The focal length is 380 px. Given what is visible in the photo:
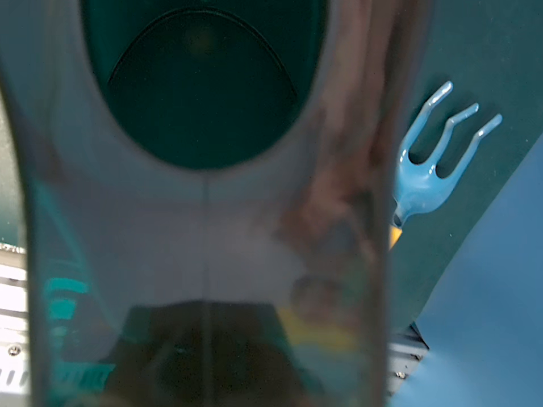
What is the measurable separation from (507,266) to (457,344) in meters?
0.11

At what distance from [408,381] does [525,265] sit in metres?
0.21

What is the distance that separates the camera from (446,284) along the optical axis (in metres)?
0.55

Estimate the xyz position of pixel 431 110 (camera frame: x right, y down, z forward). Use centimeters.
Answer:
(13.3, -7.7, 36.2)

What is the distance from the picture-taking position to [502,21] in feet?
1.15

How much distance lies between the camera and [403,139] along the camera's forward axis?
14.37 inches

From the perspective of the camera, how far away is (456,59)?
351 mm

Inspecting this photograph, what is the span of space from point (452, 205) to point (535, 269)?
11.5 cm

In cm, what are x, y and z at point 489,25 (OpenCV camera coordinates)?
(17.4, -13.9, 34.8)

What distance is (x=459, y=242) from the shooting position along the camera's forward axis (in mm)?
476

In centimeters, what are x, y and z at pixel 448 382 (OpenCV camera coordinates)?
(20.5, 19.9, 55.1)

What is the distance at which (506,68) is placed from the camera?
37.8 cm

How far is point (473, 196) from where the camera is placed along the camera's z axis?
446mm

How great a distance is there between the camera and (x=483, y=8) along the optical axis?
337 mm

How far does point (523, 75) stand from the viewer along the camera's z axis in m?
0.39
